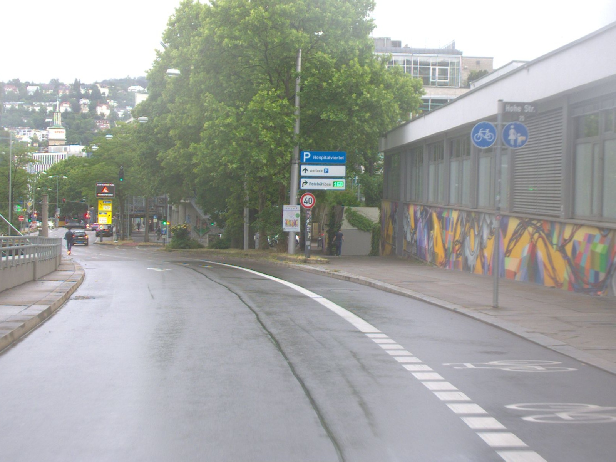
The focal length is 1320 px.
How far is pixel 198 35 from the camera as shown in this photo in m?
70.2

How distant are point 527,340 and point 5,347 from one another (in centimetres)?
639

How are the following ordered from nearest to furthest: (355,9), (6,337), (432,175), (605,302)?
(6,337), (605,302), (432,175), (355,9)

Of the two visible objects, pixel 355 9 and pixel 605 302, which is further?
pixel 355 9

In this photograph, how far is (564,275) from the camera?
27.9 metres

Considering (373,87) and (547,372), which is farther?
(373,87)

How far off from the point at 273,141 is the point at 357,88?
14.7 ft

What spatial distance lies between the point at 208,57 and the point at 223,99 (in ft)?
18.4

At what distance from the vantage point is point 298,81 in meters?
60.4

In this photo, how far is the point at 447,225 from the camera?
47.8 meters

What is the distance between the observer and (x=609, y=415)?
10198 millimetres

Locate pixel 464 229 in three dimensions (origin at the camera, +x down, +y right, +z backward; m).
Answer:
(-0.06, 5.14, -43.46)

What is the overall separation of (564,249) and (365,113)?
96.8 ft

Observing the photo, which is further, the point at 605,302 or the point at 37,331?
the point at 605,302

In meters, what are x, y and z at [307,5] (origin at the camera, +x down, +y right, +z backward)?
(-10.30, -0.03, -60.68)

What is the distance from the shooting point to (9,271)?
23.7m

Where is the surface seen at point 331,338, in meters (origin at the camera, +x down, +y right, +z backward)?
(1.36, 0.30, -16.82)

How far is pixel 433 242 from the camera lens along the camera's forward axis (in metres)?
52.5

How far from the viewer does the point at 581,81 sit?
1011 inches

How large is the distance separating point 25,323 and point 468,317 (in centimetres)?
692

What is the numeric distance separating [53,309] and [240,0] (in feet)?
137

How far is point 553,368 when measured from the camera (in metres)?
13.6

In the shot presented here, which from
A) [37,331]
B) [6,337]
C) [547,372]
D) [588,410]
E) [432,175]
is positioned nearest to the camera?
[588,410]
